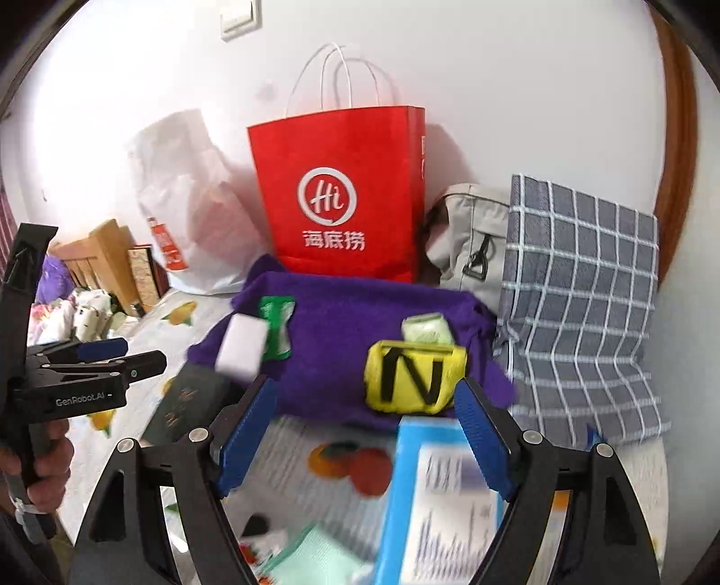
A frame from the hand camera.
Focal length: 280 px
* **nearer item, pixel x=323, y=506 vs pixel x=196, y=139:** pixel x=323, y=506
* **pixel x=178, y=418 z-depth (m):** 0.208
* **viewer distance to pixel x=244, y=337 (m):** 0.314
